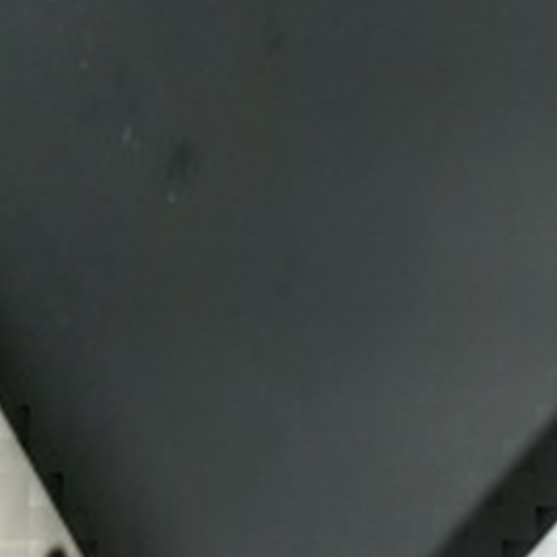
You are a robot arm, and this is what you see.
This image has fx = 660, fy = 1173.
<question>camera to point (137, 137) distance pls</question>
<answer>18.9 centimeters</answer>
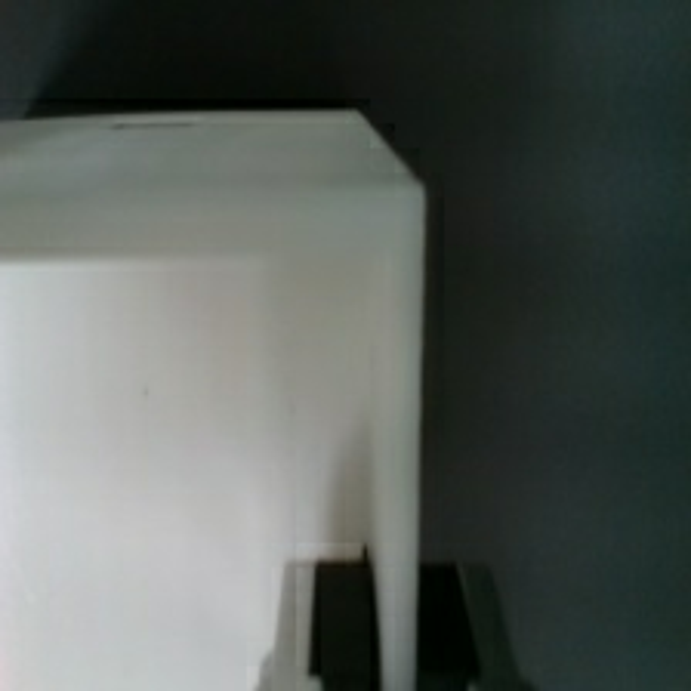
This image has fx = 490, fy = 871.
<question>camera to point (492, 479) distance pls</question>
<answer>19.1 centimeters</answer>
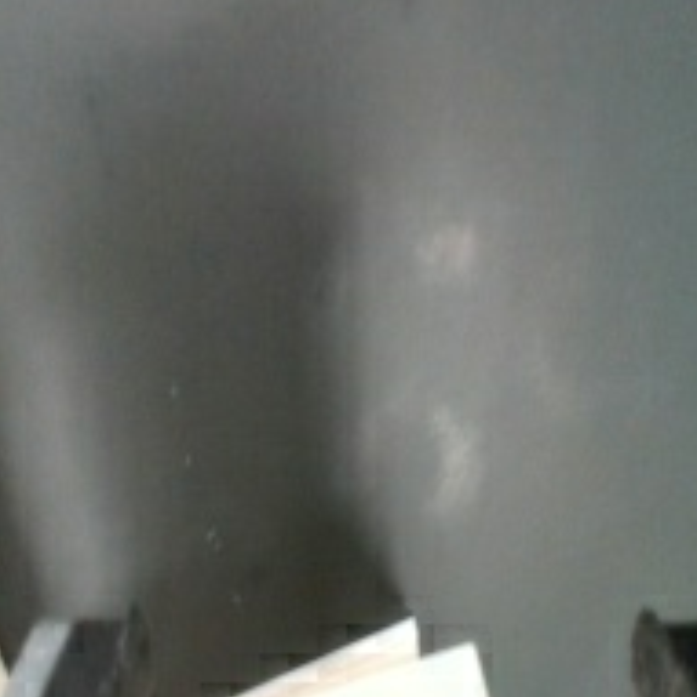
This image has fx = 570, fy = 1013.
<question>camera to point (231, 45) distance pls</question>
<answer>12.3 centimeters</answer>
